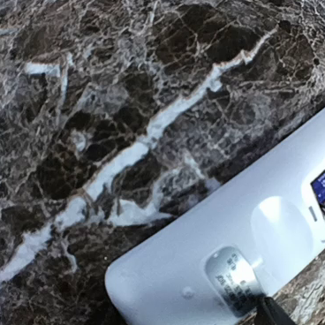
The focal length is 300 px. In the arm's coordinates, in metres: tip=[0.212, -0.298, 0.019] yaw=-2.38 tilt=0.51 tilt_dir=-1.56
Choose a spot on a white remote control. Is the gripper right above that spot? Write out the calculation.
White remote control: pixel (260, 240)
Spot straight below the gripper: (188, 313)
Gap right in the image ~ 0.019 m
Gap up in the image ~ 0.027 m
Image right, in the arm's axes = (cos(yaw), sin(yaw)) = (cos(-2.38), sin(-2.38)) = (-0.724, -0.690)
Image up, in the arm's axes = (-sin(yaw), cos(yaw)) = (0.690, -0.724)
Move = gap right * image right + gap up * image up = 0.019 * (-0.724, -0.690) + 0.027 * (0.690, -0.724) = (0.005, -0.033) m
Target = tip + move = (0.212, -0.298) + (0.005, -0.033) = (0.217, -0.331) m
Distance to move = sqrt(0.005**2 + (-0.033)**2) = 0.033 m
Lined up (within 0.02 m)? 0.033 >= 0.02, so no
